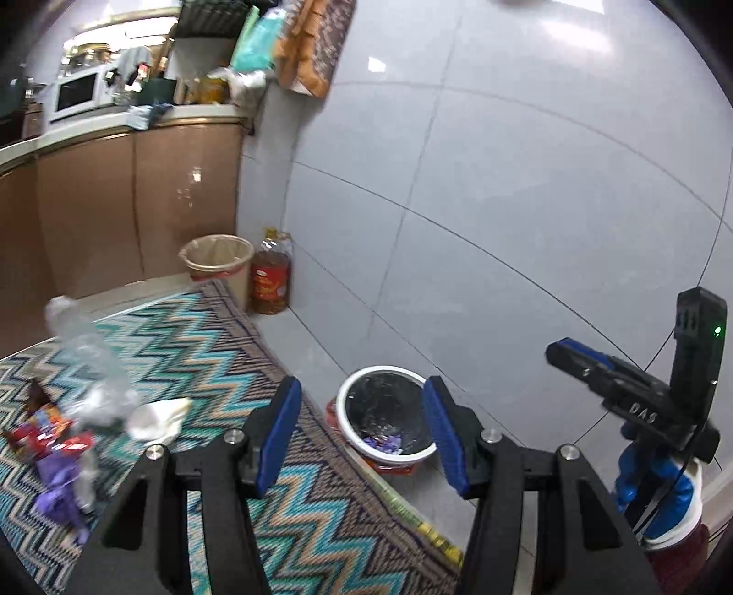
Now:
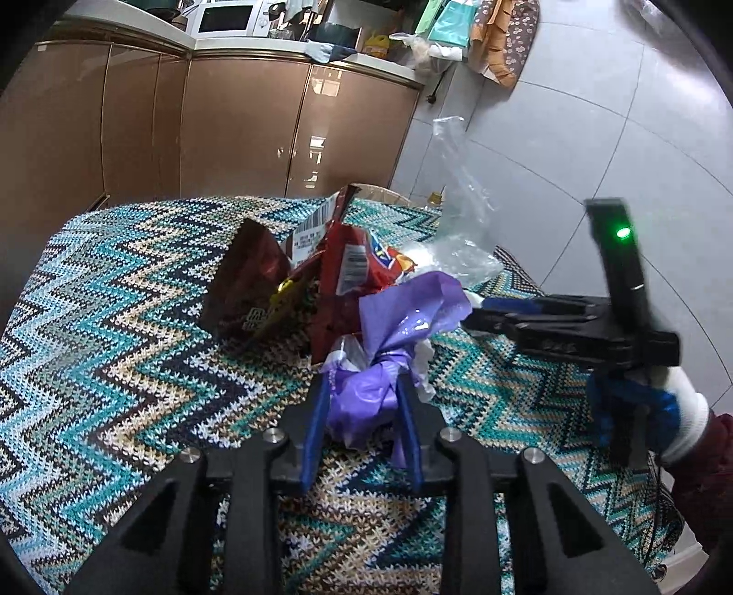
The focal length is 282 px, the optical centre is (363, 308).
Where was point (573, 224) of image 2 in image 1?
[393, 227]
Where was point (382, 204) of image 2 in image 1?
[127, 313]
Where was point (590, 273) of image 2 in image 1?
[421, 280]
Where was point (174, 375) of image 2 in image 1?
out of view
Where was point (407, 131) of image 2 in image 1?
[240, 168]
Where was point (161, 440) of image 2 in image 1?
out of view
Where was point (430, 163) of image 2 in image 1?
[262, 198]
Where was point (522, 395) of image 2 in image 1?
hidden
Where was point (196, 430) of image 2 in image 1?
out of view
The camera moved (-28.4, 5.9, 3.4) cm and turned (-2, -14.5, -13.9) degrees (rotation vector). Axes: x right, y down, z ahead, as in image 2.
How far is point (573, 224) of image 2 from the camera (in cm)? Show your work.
Match in image 1: (393, 227)
Lens distortion: too large to triangulate
Estimated depth ~ 57.7 cm
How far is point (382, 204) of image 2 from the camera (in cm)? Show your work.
Match in image 1: (127, 313)
Lens distortion: too large to triangulate
Estimated depth ~ 36.1 cm
